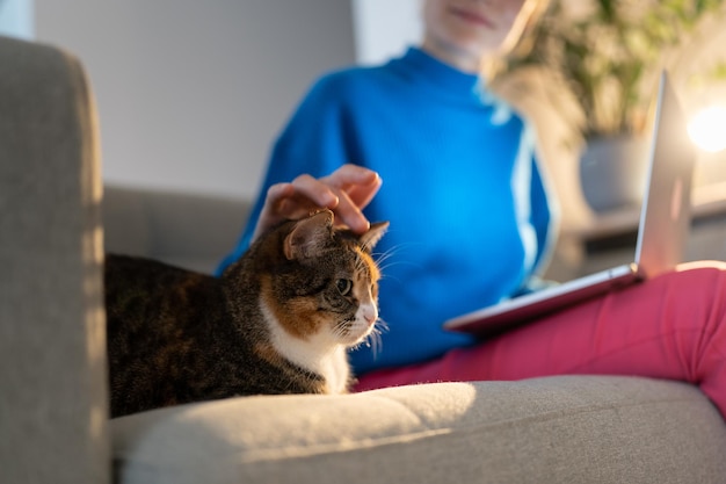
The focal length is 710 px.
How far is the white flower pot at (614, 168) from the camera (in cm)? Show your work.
Edge pixels: (615, 136), (614, 208)
Real size ≈ 23.4 cm
Size in the image = sqrt((615 - 614)^2 + (208 - 136)^2) = 72 px
Distance from the camera = focal length * real size / size in the image = 710 * 23.4 / 72 = 230.8 cm
